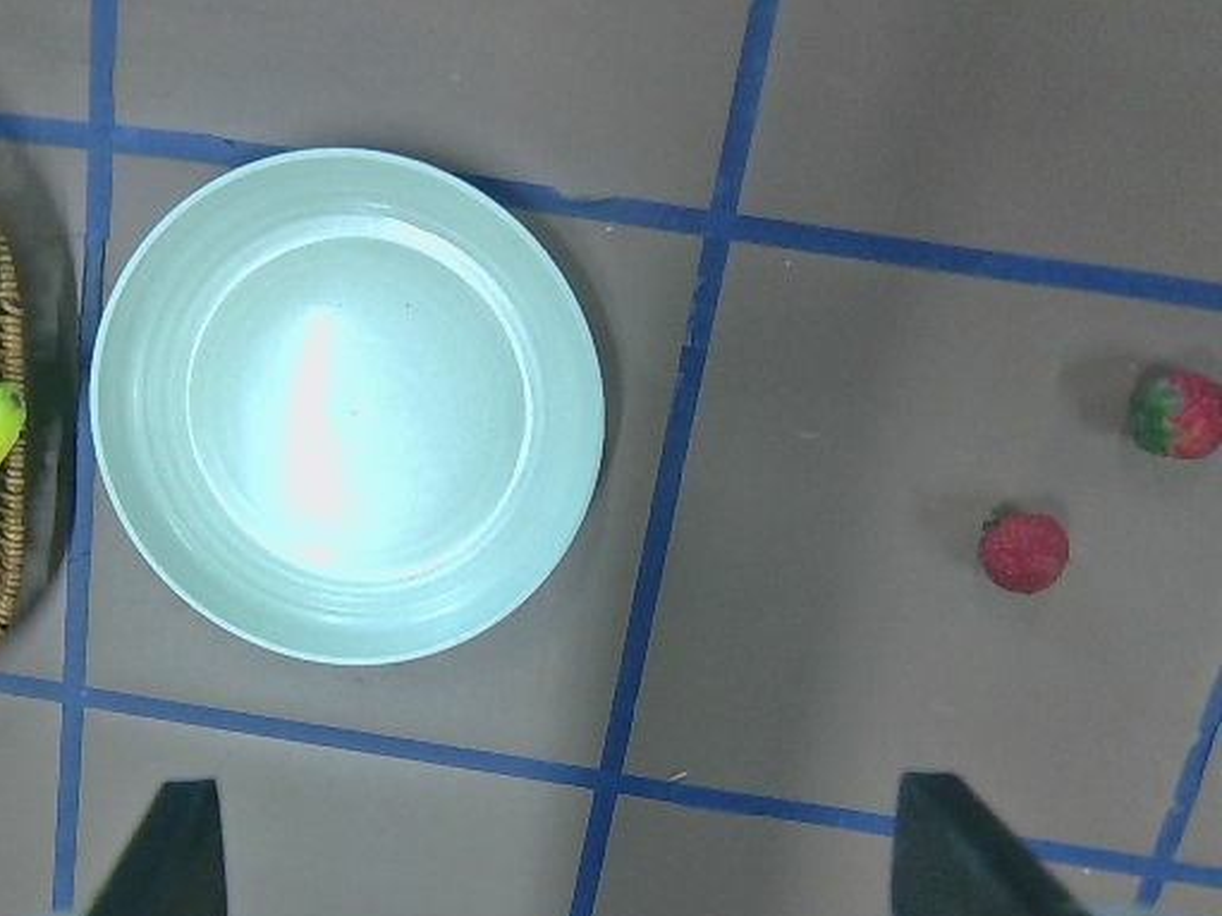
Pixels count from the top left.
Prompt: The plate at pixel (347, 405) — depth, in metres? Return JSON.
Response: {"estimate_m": 0.44}

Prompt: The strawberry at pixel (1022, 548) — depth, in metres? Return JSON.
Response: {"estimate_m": 0.42}

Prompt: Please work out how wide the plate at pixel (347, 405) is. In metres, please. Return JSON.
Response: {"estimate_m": 0.20}

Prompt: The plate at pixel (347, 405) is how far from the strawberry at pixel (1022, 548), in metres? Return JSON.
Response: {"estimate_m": 0.26}

